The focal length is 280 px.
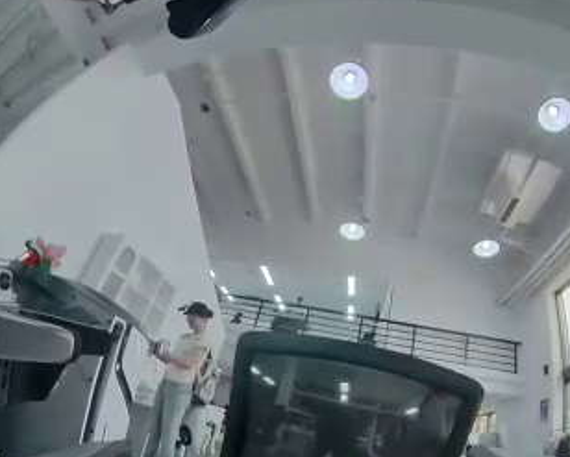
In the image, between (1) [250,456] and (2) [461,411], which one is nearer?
(2) [461,411]

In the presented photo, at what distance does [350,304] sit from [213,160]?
463.5 cm

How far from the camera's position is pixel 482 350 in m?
4.964

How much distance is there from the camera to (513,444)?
3.448m

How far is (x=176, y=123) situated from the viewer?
3271 millimetres

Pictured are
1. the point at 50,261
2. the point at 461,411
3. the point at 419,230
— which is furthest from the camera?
the point at 419,230

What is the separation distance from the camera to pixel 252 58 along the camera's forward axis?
4.991 metres

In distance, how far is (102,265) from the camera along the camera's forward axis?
216.2cm

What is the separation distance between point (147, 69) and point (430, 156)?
201.17 inches

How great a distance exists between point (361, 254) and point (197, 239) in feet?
14.192

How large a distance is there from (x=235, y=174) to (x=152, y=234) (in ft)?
13.768

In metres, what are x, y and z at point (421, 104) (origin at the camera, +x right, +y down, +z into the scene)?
(2.268, -2.227, 4.629)

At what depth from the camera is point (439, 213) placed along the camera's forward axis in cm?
593.3

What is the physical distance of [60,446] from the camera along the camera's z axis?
602mm

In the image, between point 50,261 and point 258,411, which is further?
point 50,261

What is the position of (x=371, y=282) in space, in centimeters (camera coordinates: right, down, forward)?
(204.2, 120.6, 638.0)

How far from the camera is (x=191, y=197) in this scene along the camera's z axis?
363.1 centimetres

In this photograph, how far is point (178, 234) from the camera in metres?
3.369

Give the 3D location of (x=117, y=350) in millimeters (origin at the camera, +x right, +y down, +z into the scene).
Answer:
(-680, 449, 945)

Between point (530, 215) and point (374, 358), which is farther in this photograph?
point (530, 215)

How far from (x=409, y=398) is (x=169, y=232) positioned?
10.561 feet

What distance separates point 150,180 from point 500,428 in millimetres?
7754

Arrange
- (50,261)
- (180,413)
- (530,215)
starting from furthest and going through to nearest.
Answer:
(530,215)
(180,413)
(50,261)
